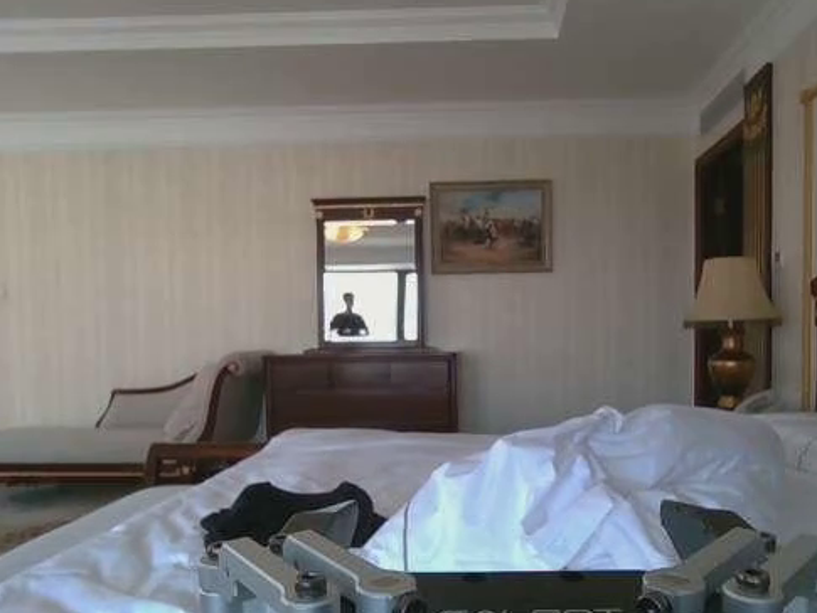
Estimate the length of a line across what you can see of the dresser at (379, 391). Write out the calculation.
Physical size ≈ 114.7 cm
Edges: (264, 393), (456, 390)
Apparent size = √((456 - 264)² + (393 - 390)²) = 192 px
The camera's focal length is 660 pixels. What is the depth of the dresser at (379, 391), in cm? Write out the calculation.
Depth = focal length · physical size / apparent size = 660 · 114.7 / 192 = 394.3 cm
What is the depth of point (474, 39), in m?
3.36
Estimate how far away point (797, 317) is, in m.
2.88
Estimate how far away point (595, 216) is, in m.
4.35
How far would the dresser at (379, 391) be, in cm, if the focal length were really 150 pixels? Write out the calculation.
Depth = focal length · physical size / apparent size = 150 · 114.7 / 192 = 89.6 cm
